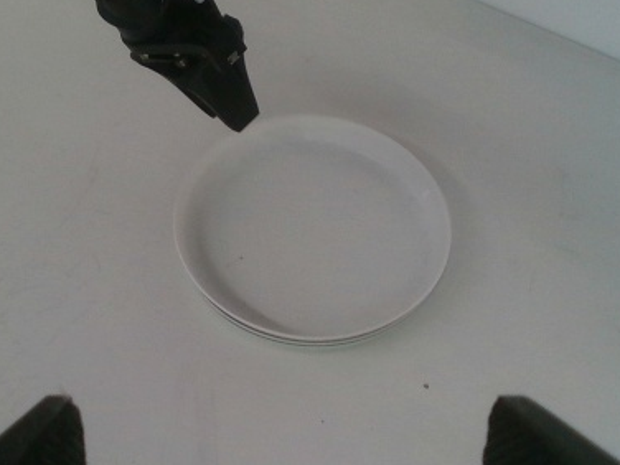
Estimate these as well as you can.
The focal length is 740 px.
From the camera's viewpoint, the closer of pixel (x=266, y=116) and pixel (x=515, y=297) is pixel (x=515, y=297).
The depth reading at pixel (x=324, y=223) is 52.8 centimetres.
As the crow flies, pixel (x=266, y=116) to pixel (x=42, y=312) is 23.1 centimetres.
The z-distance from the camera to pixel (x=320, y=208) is 53.4 centimetres.
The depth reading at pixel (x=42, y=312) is 49.4 centimetres.
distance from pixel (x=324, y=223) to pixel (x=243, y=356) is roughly 11.3 centimetres
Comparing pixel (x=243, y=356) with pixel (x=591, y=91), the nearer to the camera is pixel (x=243, y=356).
